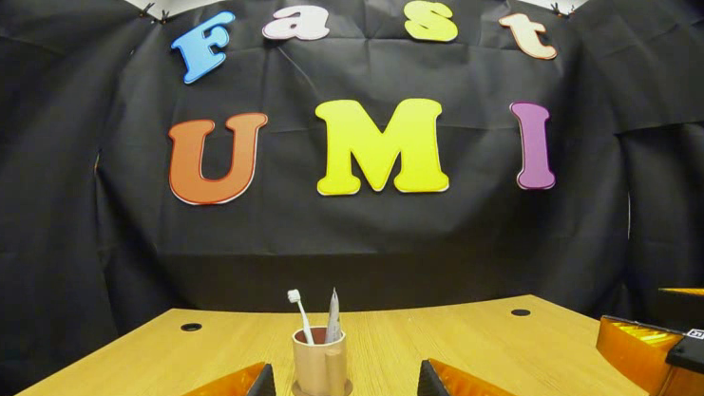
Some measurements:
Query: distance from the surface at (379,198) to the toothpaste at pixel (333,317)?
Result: 451 millimetres
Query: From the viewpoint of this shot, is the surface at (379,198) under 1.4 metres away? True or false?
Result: True
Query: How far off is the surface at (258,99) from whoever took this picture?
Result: 819 millimetres
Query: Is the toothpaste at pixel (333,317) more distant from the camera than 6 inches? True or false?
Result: True
